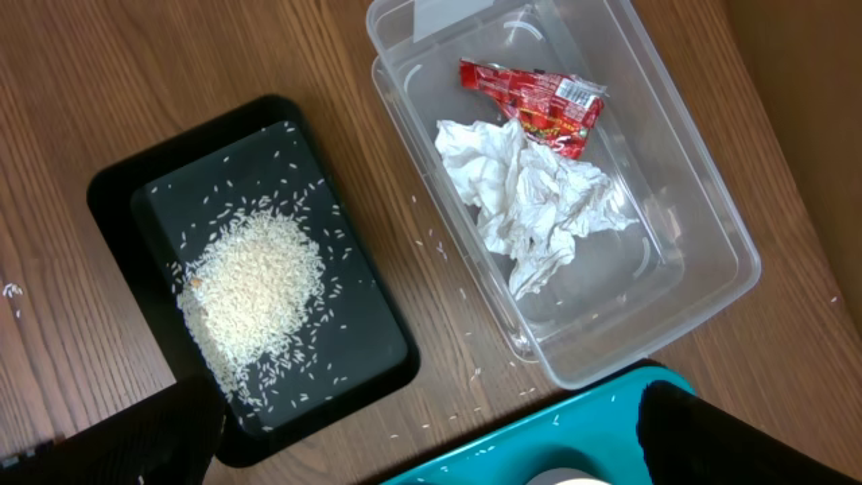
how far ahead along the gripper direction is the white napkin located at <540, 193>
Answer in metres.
0.291 metres
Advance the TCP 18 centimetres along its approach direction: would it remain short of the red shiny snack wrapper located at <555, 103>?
yes
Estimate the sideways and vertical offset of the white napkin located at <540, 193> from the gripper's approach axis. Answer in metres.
right by 0.094 metres, down by 0.056 metres
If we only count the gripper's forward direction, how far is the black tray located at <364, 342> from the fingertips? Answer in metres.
0.251 metres
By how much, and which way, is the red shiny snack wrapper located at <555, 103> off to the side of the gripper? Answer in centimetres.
right by 10.9 centimetres
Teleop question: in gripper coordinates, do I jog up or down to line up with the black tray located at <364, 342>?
down
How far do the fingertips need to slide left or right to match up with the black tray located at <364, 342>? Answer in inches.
left by 2.5 inches
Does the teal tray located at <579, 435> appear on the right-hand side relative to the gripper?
yes
